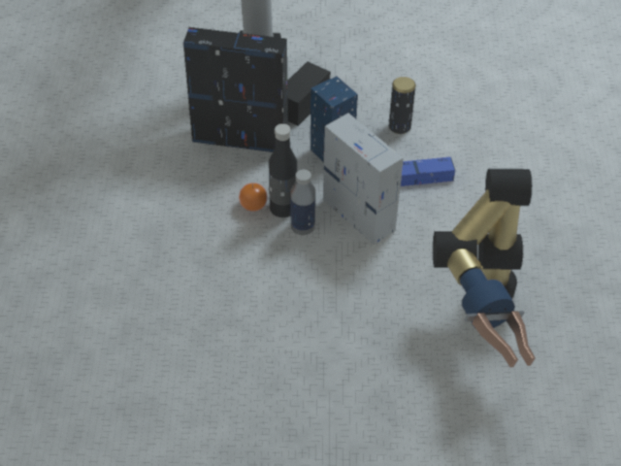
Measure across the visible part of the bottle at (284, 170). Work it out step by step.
True span ≈ 5.8 cm
Opposite edges: (269, 170), (297, 170)
Apparent span = 297 - 269 = 28 px
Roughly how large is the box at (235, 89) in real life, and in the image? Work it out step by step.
True span ≈ 21.8 cm
Opposite edges: (187, 89), (286, 89)
Apparent span = 286 - 187 = 99 px
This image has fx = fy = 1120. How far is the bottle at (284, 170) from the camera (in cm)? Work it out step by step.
Depth = focal length · true span / apparent span = 1120 · 5.8 / 28 = 232.0 cm
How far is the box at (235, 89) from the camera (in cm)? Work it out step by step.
Depth = focal length · true span / apparent span = 1120 · 21.8 / 99 = 246.6 cm
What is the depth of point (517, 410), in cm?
208.7
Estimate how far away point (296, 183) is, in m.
2.274
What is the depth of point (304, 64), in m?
2.609
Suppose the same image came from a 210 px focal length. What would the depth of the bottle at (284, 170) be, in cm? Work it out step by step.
Depth = focal length · true span / apparent span = 210 · 5.8 / 28 = 43.5 cm
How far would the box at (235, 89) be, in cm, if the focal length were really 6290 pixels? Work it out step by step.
Depth = focal length · true span / apparent span = 6290 · 21.8 / 99 = 1385.1 cm
